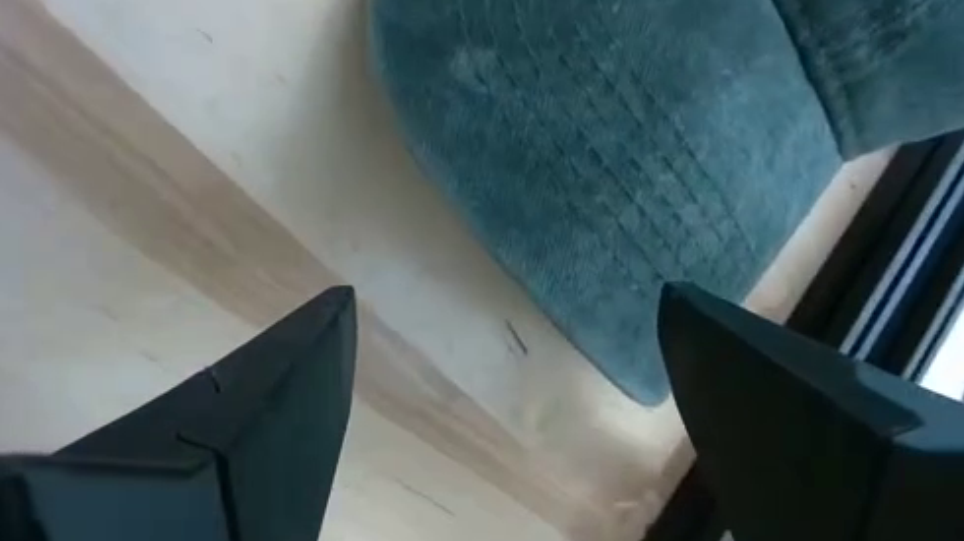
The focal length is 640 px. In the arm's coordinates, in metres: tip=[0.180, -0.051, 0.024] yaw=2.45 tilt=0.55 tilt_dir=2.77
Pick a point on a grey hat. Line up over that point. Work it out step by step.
Grey hat: at (675, 26)
Going straight down, the gripper lands at: (416, 265)
Gap right in the picture ≈ 0.035 m
Gap up in the picture ≈ 0.051 m
Picture right, in the arm's axes = (cos(yaw), sin(yaw)) = (cos(2.45), sin(2.45)) = (-0.770, 0.638)
Picture up, in the arm's axes = (-sin(yaw), cos(yaw)) = (-0.638, -0.770)
Move = gap right * picture right + gap up * picture up = 0.035 * (-0.770, 0.638) + 0.051 * (-0.638, -0.770) = (-0.059, -0.017) m
Target = tip + move = (0.180, -0.051) + (-0.059, -0.017) = (0.121, -0.068) m
Distance to move = sqrt((-0.059)^2 + (-0.017)^2) = 0.061 m
Lined up already (within 0.02 m)? 0.061 >= 0.02, so no
